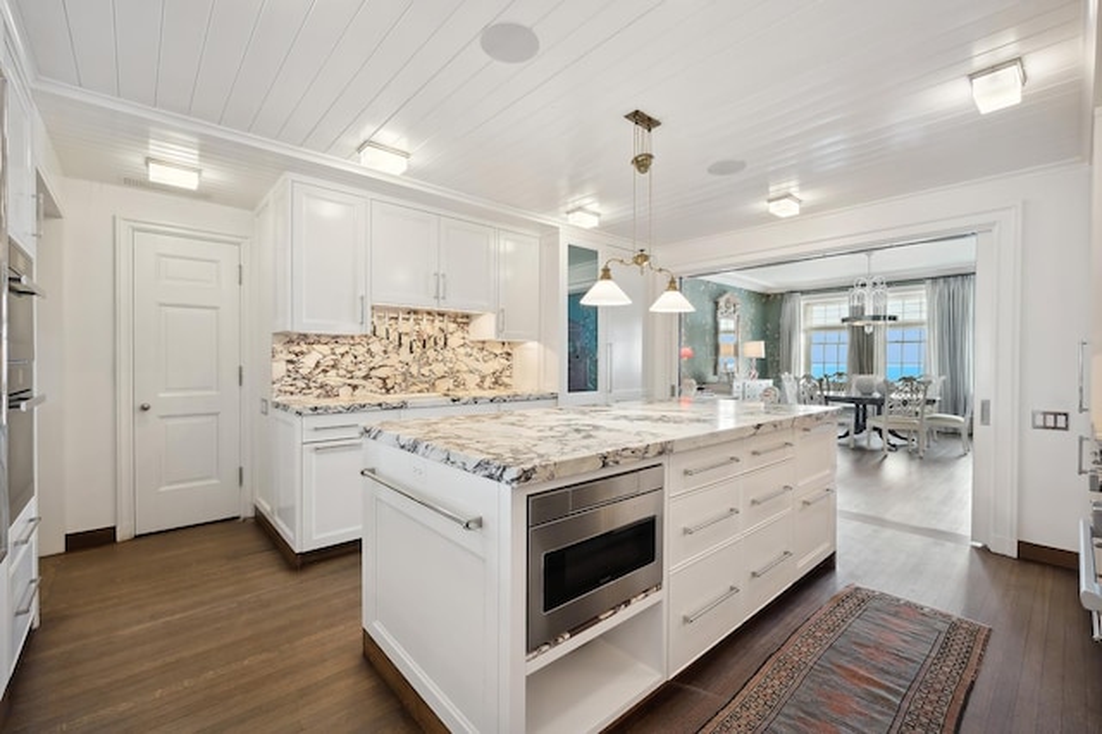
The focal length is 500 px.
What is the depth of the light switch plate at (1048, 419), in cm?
306.4
